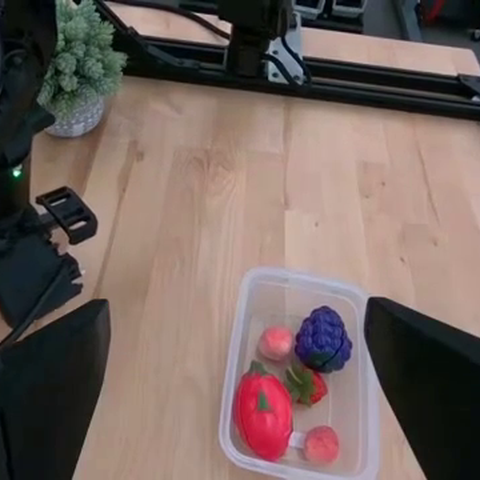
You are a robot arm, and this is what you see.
[request] Select the object closer to the gripper's fingertips: the red fruit located at (263, 399) or the pink fruit located at (322, 439).
[reply] The red fruit
[request] Down or up in the image: which way moves the gripper toward the small strawberry located at (304, 380)?
[reply] Down
[request] Does steering the gripper right carry it away from the small strawberry located at (304, 380)?
[reply] No
